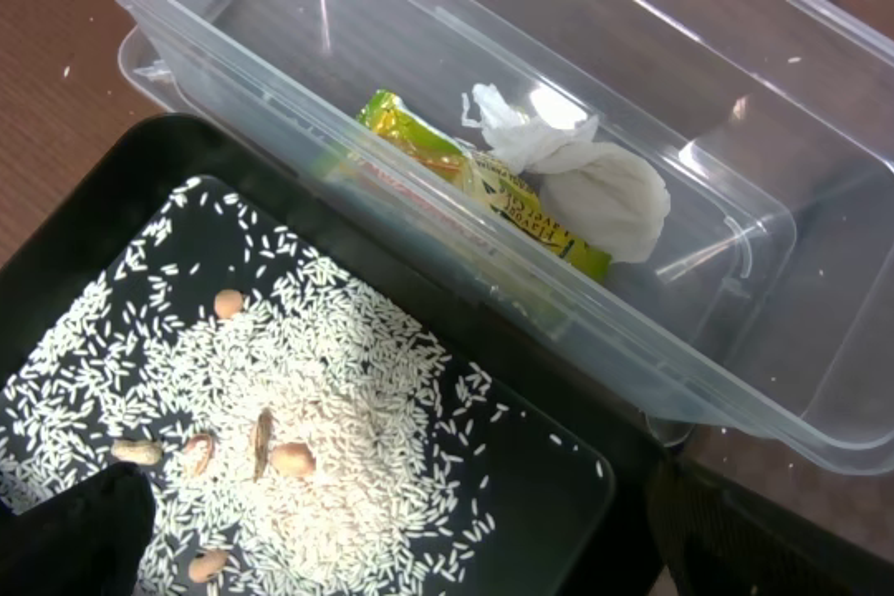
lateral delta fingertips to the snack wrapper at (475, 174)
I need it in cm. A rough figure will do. right by 4 cm
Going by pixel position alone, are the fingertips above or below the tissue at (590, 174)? below
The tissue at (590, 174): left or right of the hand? right
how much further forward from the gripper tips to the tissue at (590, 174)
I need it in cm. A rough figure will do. 16 cm
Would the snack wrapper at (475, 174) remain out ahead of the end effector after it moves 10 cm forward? yes
